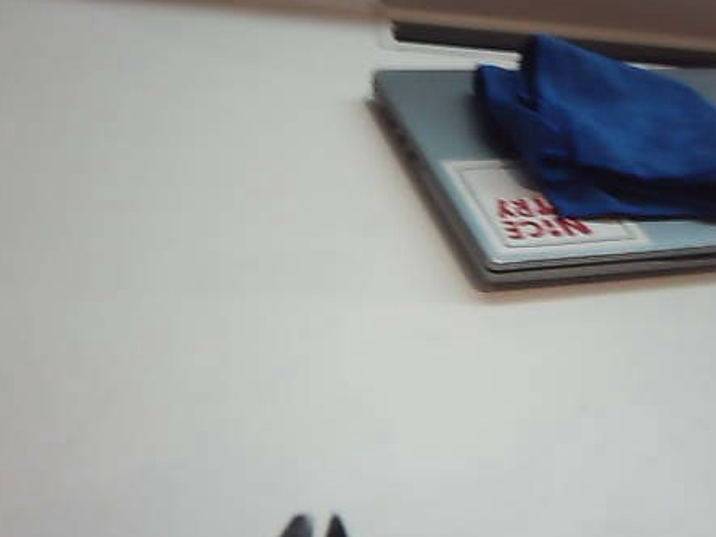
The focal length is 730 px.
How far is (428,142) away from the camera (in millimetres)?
454

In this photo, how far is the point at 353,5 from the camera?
2.328 feet

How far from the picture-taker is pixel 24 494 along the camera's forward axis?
0.857 ft

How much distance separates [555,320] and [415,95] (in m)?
0.211

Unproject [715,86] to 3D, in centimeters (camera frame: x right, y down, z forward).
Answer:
(29.6, -15.1, 59.3)

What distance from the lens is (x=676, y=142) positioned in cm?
44.9

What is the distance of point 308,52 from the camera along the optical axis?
1.971 ft

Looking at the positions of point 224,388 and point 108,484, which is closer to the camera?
point 108,484

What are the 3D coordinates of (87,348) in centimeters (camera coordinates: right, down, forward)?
(-11.5, 3.4, 31.8)

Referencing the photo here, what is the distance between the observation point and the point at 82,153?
44.0cm

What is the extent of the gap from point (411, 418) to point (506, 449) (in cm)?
4.0

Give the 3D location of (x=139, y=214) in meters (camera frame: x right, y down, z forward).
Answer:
(-0.117, -0.029, 0.398)

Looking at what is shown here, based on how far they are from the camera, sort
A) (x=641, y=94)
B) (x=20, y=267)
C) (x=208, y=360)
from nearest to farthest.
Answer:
(x=208, y=360), (x=20, y=267), (x=641, y=94)

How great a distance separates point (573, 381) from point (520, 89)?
23.3 centimetres

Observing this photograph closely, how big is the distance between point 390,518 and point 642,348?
0.533 feet

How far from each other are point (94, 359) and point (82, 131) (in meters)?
0.202

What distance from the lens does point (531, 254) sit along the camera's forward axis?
1.211 ft

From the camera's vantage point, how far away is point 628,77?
50.4cm

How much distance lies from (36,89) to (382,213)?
10.10 inches

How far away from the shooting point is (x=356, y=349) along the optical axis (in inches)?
13.10

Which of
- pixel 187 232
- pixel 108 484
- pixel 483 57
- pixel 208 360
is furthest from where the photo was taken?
pixel 483 57

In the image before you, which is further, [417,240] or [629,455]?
[417,240]
